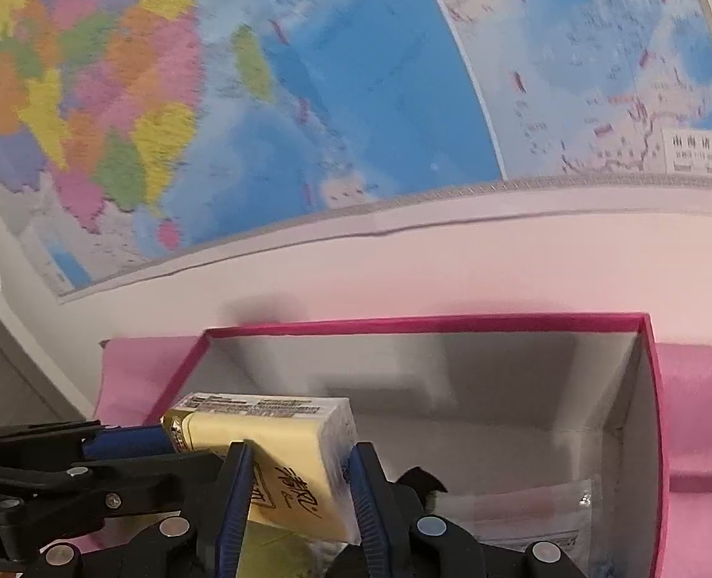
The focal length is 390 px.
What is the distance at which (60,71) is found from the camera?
0.757 feet

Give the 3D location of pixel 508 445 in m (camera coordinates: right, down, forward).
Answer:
(0.096, 0.090, 0.210)

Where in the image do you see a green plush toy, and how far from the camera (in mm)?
(274, 566), 141 mm

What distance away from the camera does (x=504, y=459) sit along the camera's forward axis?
0.204 meters

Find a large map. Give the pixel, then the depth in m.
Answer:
(299, 69), 0.182 m

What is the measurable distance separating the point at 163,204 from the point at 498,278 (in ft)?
0.856

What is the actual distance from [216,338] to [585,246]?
9.91 inches

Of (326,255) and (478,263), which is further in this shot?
(326,255)

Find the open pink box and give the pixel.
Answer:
(425, 324)

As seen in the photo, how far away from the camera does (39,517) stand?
5.6 centimetres

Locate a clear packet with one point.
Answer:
[532,509]

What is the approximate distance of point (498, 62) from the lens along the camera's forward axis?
14.4 centimetres

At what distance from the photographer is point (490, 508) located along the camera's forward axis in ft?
0.471

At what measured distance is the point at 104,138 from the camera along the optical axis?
265 millimetres

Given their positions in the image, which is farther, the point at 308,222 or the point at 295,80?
the point at 308,222

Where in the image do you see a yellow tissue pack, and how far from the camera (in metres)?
[280, 459], 0.110 metres

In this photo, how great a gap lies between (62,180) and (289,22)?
1.101 feet

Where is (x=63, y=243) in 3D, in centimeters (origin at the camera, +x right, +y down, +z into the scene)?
(-40.2, -8.3, 42.9)

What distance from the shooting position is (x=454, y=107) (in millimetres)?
167

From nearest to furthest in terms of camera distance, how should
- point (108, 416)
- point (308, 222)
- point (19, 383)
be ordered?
point (308, 222) → point (108, 416) → point (19, 383)

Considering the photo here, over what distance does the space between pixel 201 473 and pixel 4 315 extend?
1.418 metres

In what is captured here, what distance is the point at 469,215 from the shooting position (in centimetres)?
20.0
